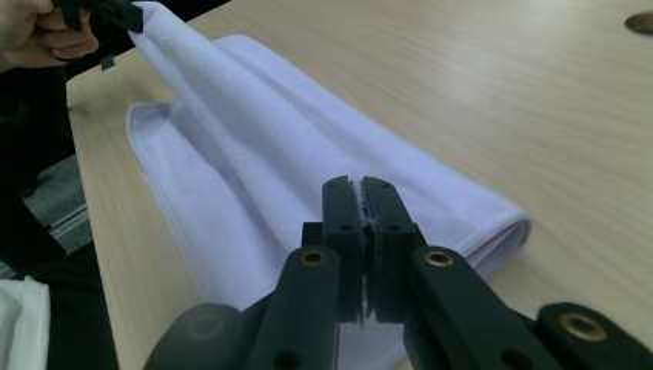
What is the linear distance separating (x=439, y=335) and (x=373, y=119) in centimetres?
26.3

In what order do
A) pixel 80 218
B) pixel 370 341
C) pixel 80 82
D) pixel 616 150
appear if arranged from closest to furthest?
pixel 370 341, pixel 616 150, pixel 80 82, pixel 80 218

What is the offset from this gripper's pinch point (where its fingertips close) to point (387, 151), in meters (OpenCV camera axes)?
(0.036, -0.030, 0.131)

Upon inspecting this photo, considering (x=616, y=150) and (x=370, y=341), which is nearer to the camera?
(x=370, y=341)

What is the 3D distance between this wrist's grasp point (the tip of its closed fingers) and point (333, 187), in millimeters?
8

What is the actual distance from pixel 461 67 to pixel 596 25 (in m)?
0.14

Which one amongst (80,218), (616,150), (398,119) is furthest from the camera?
(80,218)

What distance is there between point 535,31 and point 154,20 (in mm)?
373

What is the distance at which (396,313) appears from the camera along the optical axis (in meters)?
0.08

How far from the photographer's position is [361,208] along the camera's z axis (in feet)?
0.32

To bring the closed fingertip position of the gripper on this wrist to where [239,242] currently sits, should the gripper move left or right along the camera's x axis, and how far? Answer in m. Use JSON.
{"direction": "left", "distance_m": 0.071}

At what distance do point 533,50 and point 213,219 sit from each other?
33.4 centimetres

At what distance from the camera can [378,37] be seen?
399mm

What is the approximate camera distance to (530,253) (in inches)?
7.82

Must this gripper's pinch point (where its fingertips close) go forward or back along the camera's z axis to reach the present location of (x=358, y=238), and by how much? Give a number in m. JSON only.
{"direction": "back", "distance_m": 0.033}

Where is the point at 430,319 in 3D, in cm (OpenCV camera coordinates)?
(1.9, 2.5, 6.2)

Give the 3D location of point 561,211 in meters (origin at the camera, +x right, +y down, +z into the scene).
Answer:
(0.149, 0.017, 0.211)

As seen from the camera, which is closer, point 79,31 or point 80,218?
point 79,31

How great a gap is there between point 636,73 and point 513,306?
237 millimetres

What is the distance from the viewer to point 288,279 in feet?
0.21

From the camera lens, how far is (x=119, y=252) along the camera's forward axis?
0.27m

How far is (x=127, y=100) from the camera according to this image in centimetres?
43.6

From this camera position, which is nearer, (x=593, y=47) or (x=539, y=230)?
(x=539, y=230)

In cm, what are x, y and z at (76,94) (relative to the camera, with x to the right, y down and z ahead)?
(-36.7, -13.2, 48.9)

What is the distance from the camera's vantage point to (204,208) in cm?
27.4

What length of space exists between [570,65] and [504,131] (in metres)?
0.10

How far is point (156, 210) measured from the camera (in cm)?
29.0
